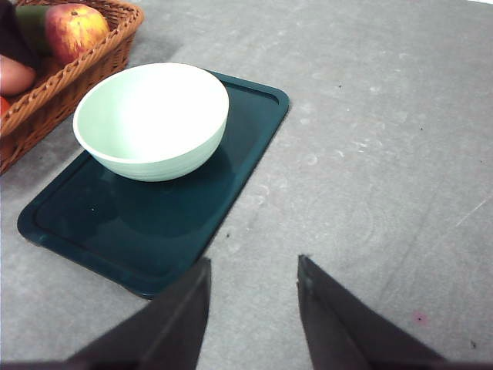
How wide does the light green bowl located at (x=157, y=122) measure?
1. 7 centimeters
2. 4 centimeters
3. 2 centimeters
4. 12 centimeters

4

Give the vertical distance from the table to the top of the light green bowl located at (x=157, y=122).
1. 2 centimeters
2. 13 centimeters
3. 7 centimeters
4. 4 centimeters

3

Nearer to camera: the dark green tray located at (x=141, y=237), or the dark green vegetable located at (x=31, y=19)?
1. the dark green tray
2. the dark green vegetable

1

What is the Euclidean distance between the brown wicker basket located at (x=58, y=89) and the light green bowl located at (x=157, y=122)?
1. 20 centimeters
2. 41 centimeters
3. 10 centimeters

3

